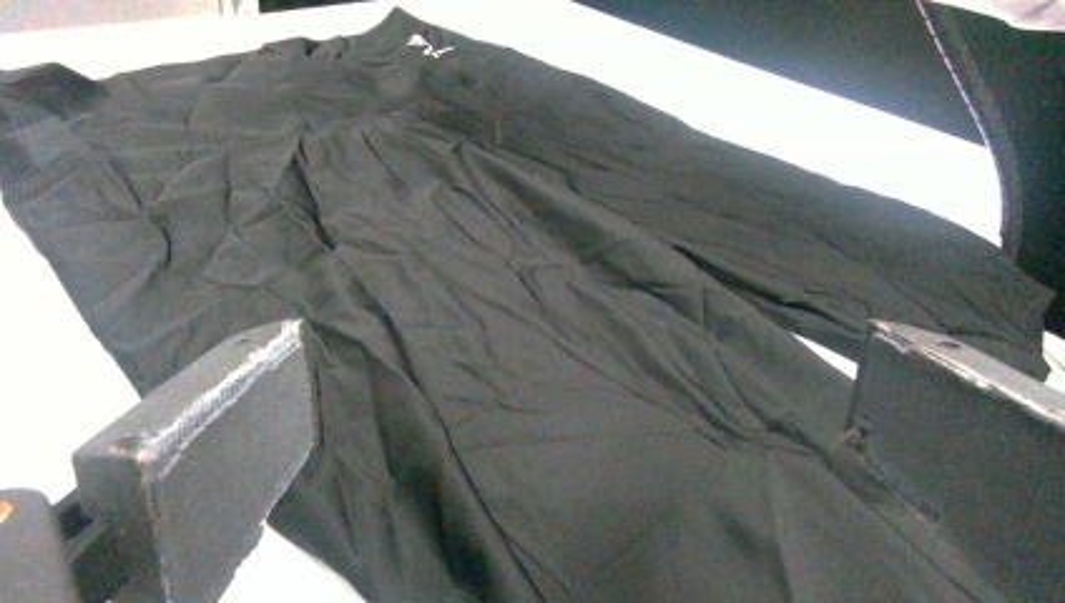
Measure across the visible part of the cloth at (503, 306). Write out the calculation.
Physical size ~ 44.5 cm
Edge pixels: (76, 306), (1046, 306)
Size in pixels = 1046 - 76 = 970 px
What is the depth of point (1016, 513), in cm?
6.7
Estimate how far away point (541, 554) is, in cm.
14.3
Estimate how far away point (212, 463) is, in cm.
6.1
